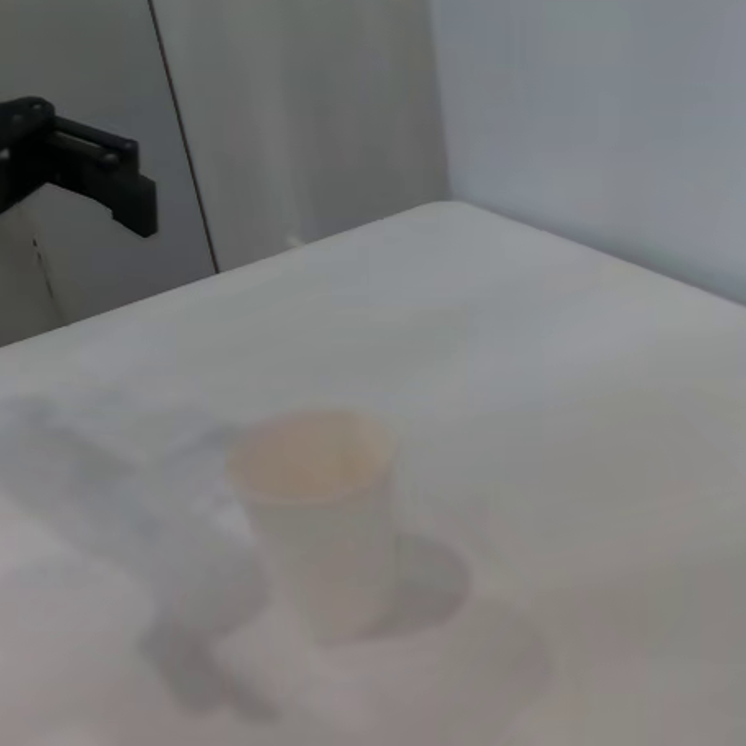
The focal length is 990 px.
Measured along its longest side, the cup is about 9.7 cm.
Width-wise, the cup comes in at 5.9 cm.
